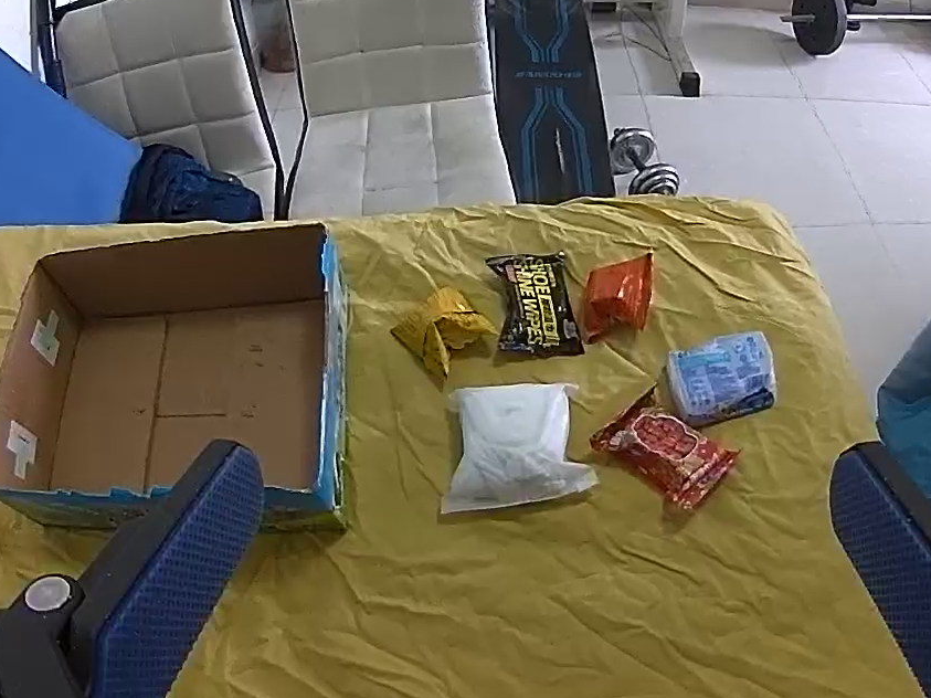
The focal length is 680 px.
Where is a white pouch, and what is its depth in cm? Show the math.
Position in the image: (510, 425)
Opposite edges: (509, 384), (520, 504)
Span in pixels = √((520 − 509)² + (504 − 384)²) = 121 px
True span ≈ 10.7 cm
Depth = focal length × true span / span in pixels = 680 × 10.7 / 121 = 60.1 cm
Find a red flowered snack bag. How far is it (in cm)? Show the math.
Position in the image: (652, 440)
Opposite edges: (644, 476), (684, 422)
Span in pixels = √((684 − 644)² + (476 − 422)²) = 67 px
True span ≈ 6.1 cm
Depth = focal length × true span / span in pixels = 680 × 6.1 / 67 = 61.9 cm
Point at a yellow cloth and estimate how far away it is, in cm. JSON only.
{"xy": [603, 685], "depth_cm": 46.9}
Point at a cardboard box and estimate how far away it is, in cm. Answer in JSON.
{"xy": [149, 350], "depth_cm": 64.0}
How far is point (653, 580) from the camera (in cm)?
52.9
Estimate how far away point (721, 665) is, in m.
0.478
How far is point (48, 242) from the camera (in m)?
0.732
